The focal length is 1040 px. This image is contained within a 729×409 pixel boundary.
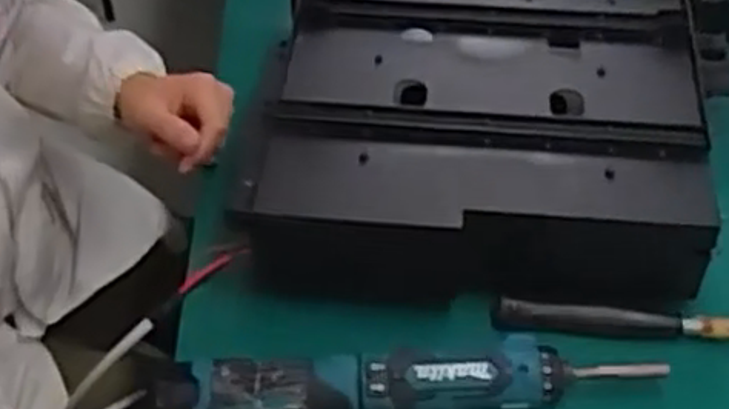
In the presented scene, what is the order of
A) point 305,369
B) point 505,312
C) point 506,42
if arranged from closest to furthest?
point 305,369 < point 505,312 < point 506,42

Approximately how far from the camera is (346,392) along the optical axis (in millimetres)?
657

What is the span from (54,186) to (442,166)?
47.0 cm

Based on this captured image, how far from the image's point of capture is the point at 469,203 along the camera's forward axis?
68.9cm

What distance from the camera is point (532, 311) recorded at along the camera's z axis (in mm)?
720

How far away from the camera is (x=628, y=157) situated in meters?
0.715

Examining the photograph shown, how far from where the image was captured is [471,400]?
660 mm

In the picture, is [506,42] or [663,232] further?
[506,42]

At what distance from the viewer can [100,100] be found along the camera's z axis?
876mm

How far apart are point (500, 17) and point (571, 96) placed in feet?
0.335

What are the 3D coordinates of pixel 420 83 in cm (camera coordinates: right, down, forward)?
(4.2, -9.0, 77.3)

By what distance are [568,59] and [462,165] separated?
14.7 centimetres

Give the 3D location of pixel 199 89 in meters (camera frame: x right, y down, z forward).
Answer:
(-0.131, -0.091, 0.823)

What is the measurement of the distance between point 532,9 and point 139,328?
1.304ft

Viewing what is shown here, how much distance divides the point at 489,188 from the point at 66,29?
0.442 meters

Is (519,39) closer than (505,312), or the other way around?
(505,312)

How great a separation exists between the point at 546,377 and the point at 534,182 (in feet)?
0.435

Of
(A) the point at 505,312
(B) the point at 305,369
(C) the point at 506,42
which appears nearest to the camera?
(B) the point at 305,369

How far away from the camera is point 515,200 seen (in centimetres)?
68.9

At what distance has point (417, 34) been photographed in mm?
827

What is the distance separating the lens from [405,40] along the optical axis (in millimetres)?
824

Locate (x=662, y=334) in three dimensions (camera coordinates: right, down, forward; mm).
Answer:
(205, 90, 713)

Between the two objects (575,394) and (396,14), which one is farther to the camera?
(396,14)
